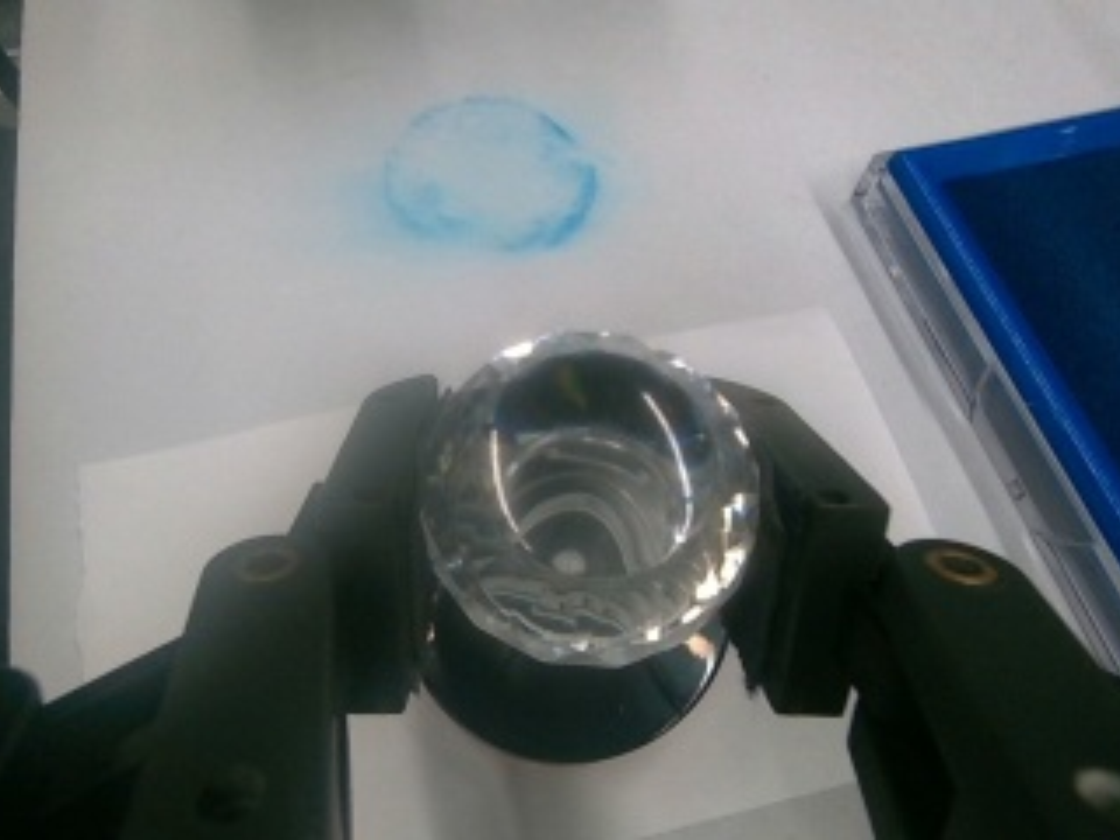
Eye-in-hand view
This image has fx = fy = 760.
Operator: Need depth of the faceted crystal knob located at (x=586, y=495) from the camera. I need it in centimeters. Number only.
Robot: 8.8
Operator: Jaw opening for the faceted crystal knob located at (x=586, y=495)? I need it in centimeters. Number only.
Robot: 3.5
